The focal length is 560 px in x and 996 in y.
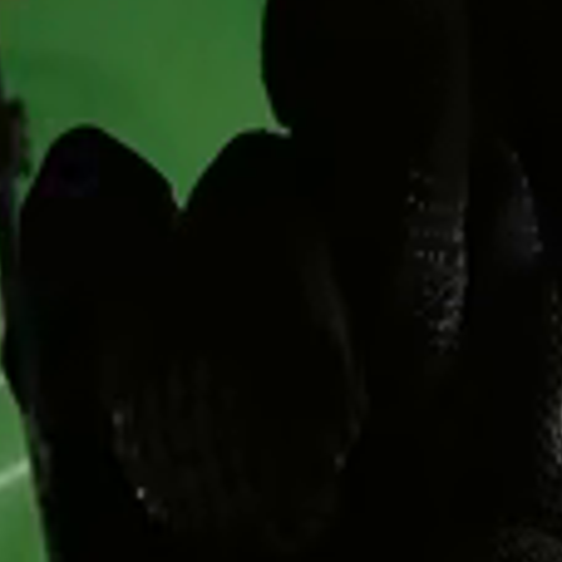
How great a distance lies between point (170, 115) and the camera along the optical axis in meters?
1.279

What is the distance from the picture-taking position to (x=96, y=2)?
3.940 feet

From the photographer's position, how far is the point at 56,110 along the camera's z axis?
119.1cm

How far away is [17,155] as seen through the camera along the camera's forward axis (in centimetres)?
39.8

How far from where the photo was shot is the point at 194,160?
130.6cm

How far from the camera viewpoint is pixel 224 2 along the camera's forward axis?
1314 mm

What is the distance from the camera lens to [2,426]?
4.060 ft

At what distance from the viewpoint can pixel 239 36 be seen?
52.50 inches

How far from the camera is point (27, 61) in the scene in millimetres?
1163
